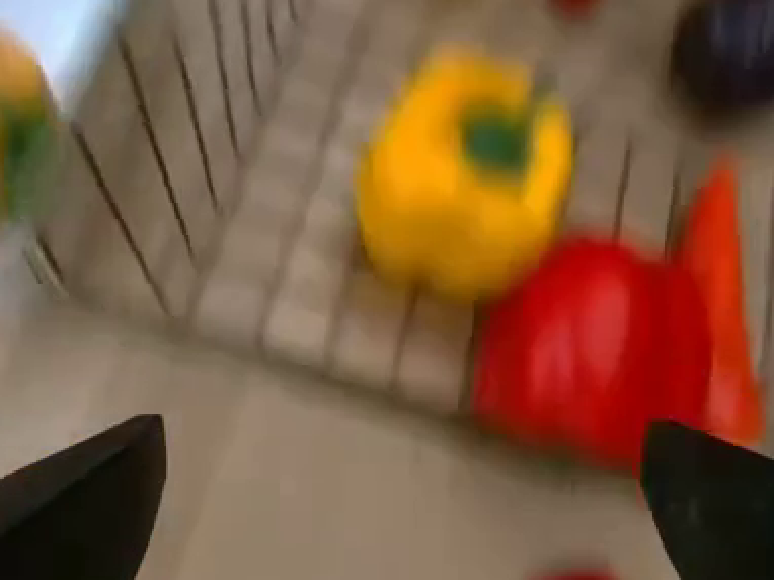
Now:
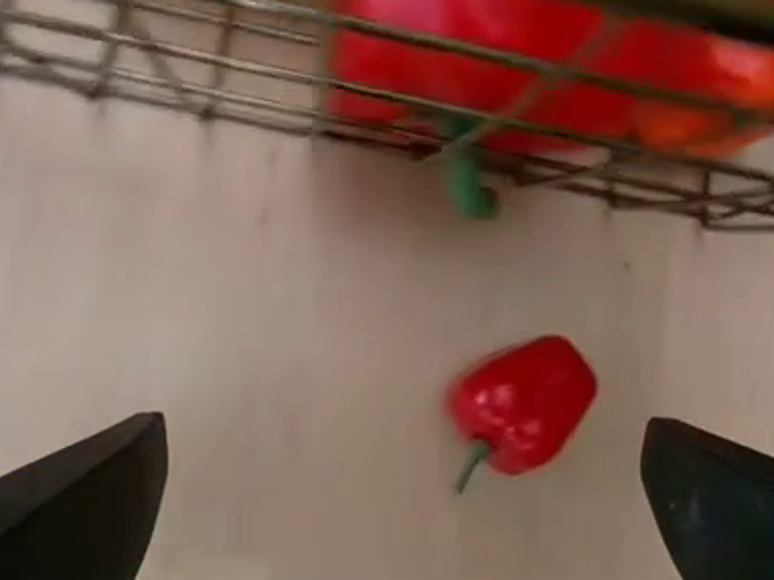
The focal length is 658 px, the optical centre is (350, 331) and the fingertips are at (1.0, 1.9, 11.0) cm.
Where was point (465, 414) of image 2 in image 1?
out of view
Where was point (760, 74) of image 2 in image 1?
[732, 420]
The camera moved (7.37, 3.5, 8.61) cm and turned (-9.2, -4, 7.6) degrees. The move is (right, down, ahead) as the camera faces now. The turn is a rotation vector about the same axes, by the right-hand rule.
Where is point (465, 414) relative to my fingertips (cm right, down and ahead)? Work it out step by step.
In image 1: out of view, so can't triangulate
Estimated depth ≈ 15.8 cm
Right of the camera = (x − centre x) × depth ÷ focal length = (465 − 350) × 15.8 ÷ 658 = 2.8 cm
Down from the camera = (y − centre y) × depth ÷ focal length = (414 − 331) × 15.8 ÷ 658 = 2.0 cm
From the fingertips = (right, down, depth) − fingertips = (2.8, 2.0, 15.8) − (1.0, 1.9, 11.0) = (1.8, 0.1, 4.8) cm
Is that point where the fingertips would close? no
